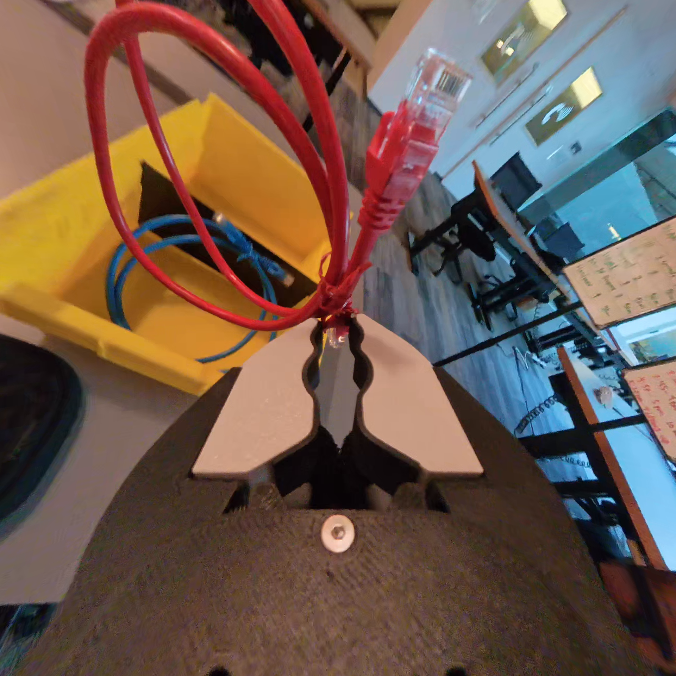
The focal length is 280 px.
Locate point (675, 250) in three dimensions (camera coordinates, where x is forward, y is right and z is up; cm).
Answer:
(82.4, 98.1, 25.3)

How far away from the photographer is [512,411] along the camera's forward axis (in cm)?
248.3

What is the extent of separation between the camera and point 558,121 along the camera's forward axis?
389.8cm

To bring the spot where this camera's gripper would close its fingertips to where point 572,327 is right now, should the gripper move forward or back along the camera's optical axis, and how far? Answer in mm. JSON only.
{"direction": "forward", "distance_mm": 3112}

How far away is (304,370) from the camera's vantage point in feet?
0.305

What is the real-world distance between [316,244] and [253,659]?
43.9 cm

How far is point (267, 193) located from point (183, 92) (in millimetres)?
251

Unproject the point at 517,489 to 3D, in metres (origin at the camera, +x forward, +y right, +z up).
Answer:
(0.061, 0.038, -0.033)

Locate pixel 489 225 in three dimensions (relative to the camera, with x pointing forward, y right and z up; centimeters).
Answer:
(201.3, 107.8, 79.8)

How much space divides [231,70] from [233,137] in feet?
1.065

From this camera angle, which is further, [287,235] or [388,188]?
[287,235]

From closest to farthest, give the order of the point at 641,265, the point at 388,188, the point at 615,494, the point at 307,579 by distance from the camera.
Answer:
1. the point at 307,579
2. the point at 388,188
3. the point at 641,265
4. the point at 615,494

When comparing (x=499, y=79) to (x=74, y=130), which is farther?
(x=499, y=79)

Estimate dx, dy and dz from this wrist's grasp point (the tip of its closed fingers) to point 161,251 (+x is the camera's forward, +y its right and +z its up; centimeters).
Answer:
(16.1, -19.0, 8.5)

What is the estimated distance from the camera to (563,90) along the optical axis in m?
3.625

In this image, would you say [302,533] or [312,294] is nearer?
[302,533]

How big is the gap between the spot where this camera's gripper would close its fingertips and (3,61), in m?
0.464

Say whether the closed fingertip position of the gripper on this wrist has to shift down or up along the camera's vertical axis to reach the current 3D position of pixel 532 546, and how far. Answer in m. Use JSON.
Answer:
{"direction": "down", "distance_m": 0.046}

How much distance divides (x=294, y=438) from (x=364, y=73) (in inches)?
228.46

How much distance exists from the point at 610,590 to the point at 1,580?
1771 mm

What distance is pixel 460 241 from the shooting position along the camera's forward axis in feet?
8.584

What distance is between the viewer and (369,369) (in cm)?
9.4

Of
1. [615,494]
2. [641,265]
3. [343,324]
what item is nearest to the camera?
[343,324]

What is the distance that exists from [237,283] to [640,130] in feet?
20.355

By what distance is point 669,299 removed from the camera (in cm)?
81.7

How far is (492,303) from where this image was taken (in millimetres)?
3031

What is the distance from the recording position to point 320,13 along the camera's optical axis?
3.871 ft
